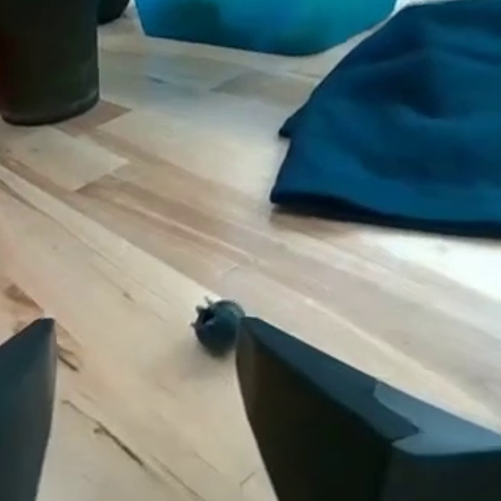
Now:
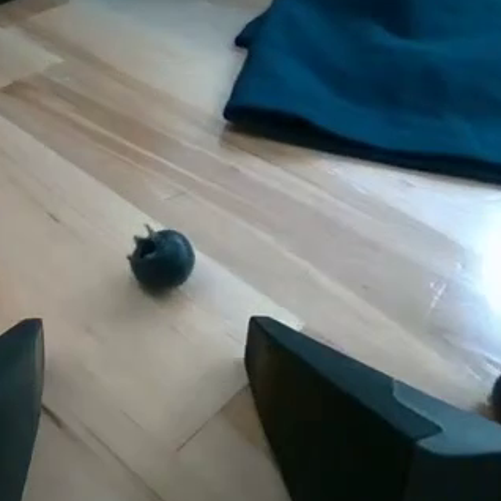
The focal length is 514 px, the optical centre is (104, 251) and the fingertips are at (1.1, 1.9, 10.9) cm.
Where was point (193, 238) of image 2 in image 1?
[245, 306]
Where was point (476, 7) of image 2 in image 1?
[499, 84]
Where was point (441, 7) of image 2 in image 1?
[466, 86]
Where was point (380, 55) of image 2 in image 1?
[411, 135]
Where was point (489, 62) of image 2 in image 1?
out of view
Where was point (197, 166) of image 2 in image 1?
[249, 244]
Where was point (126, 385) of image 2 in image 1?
[195, 430]
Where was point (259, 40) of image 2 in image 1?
[298, 130]
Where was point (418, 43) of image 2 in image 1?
[445, 121]
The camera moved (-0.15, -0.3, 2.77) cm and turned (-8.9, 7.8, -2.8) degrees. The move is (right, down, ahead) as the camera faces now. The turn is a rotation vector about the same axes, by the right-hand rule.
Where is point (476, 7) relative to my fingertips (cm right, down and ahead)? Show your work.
In image 1: (499, 84)
Lens distortion: small
Corrected for the turn = (499, 84) rotated by (8.9, -7.8, 2.8) degrees = (426, 28)
Disparity in x = 426 - 476 = -50 px
Pixels from centre = 426 - 104 = 322 px
Depth = (focal length * move right - pixels from centre * move ahead) / disparity = (514 * (-0.15) - 322 * 2.77) / (-50) = (-77.1 - 891.94) / (-50) = -969.04 / (-50) = 19.4 cm
Right of the camera ≈ 14.2 cm
Down from the camera ≈ -9.4 cm
From the fingertips = (right, down, depth) - fingertips = (14.2, -9.4, 19.4) - (1.1, 1.9, 10.9) = (13.1, -11.3, 8.5) cm
Between the fingers? no
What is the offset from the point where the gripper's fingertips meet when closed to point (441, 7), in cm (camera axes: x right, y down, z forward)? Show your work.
In image 1: (466, 86)
Lens distortion: small
Corrected for the turn = (466, 86) rotated by (8.9, -7.8, 2.8) degrees = (396, 27)
Disparity in x = 396 - 441 = -45 px
Pixels from centre = 396 - 104 = 292 px
Depth = (focal length * move right - pixels from centre * move ahead) / disparity = (514 * (-0.15) - 292 * 2.77) / (-45) = (-77.1 - 808.84) / (-45) = -885.94 / (-45) = 19.7 cm
Right of the camera ≈ 13.1 cm
Down from the camera ≈ -9.5 cm
From the fingertips = (right, down, depth) - fingertips = (13.1, -9.5, 19.7) - (1.1, 1.9, 10.9) = (12.0, -11.4, 8.8) cm
Between the fingers? no
